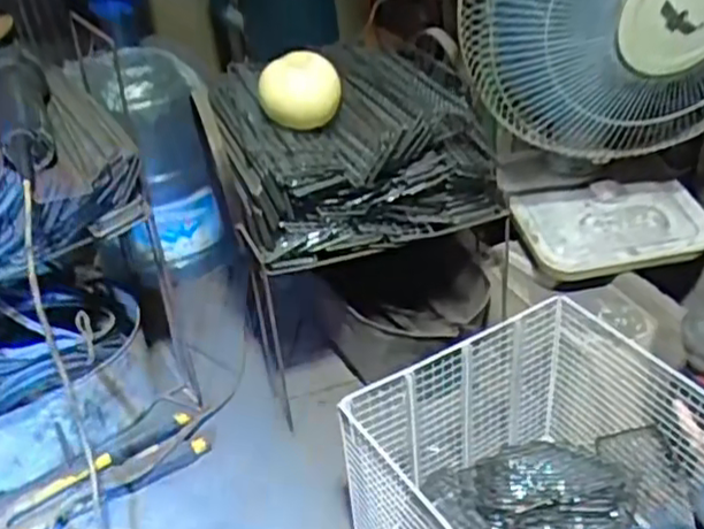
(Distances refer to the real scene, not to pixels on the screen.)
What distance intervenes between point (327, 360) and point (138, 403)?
0.278m

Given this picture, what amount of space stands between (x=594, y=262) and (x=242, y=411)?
20.72 inches

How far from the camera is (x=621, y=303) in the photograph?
94.3 centimetres

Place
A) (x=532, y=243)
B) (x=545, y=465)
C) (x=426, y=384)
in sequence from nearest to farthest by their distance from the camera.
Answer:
1. (x=426, y=384)
2. (x=545, y=465)
3. (x=532, y=243)

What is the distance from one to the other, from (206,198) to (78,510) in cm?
50.2

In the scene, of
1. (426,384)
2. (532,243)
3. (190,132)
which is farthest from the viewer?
(190,132)

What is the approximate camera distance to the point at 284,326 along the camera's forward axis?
44.79 inches

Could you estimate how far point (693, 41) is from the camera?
75.5 cm

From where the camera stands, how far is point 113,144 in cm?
82.9

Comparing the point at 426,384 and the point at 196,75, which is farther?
the point at 196,75

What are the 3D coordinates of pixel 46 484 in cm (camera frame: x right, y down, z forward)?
(-38.8, 28.0, 94.3)

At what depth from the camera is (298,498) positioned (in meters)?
0.959

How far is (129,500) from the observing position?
936 millimetres

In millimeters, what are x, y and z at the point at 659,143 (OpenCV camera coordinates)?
(373, -147, 900)

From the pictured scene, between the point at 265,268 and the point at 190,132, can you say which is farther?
the point at 190,132

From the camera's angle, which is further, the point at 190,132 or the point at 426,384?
the point at 190,132

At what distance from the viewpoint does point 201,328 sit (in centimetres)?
125.6

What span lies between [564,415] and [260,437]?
40.7 cm

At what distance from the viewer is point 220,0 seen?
115.0cm

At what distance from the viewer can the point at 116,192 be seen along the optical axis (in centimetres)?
82.0

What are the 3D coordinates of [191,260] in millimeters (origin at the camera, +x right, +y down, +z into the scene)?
(-264, -7, 1222)

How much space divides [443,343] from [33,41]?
1539 mm

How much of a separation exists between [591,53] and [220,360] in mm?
694
